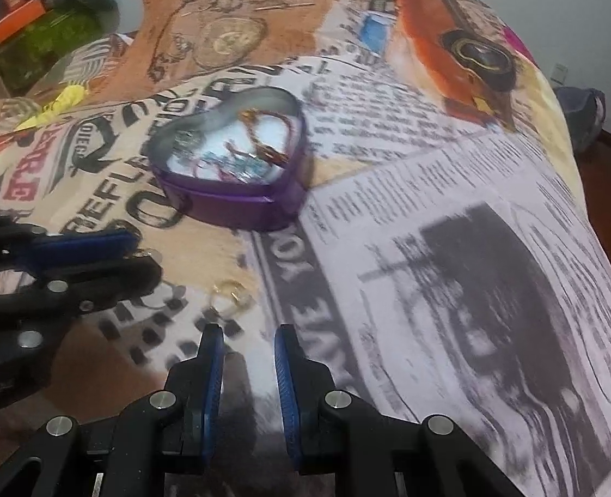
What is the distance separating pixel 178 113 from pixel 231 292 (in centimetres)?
16.7

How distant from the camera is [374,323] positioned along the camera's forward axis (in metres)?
0.142

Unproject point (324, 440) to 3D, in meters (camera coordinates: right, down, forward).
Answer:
(0.006, 0.044, 0.068)

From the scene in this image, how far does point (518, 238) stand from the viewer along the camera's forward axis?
0.532 feet

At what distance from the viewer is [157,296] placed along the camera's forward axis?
0.506 ft

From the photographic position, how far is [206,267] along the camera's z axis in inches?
6.49

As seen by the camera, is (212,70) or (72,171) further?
(212,70)

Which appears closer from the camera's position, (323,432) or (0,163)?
(323,432)

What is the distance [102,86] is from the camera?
0.482 metres

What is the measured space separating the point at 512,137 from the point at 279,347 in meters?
0.244

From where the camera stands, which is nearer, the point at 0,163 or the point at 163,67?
the point at 0,163

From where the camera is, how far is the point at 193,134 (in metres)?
0.203

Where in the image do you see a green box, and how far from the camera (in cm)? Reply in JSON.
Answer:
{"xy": [48, 35], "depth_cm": 93.6}

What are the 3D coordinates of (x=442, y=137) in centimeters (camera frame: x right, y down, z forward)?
(10.1, -7.8, 21.8)

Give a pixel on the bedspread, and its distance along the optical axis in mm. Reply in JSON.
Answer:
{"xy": [445, 274], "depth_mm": 154}

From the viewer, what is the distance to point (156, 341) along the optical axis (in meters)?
0.138

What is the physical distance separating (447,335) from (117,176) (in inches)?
8.68

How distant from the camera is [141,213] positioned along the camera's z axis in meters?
0.189

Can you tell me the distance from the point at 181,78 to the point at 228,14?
0.159 meters
